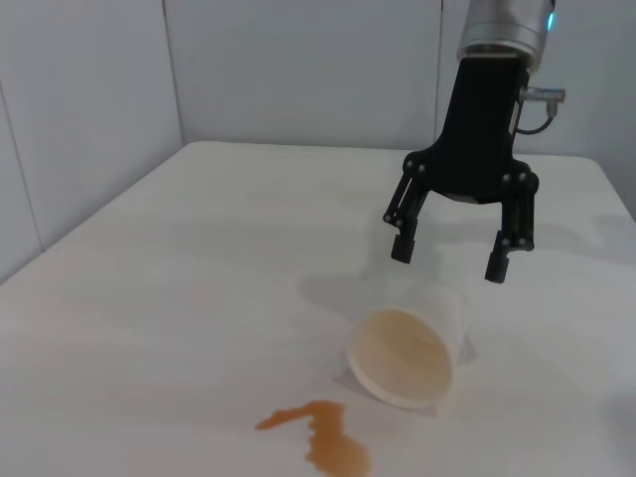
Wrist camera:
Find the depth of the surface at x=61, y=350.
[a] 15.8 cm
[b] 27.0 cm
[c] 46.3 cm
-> c
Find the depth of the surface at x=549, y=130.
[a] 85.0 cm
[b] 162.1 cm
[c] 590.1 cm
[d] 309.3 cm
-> a
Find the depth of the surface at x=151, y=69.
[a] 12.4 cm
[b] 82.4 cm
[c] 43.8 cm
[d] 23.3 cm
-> b
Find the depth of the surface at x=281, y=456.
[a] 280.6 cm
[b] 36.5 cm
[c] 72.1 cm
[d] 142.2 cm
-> b
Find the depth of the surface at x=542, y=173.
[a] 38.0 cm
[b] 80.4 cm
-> b
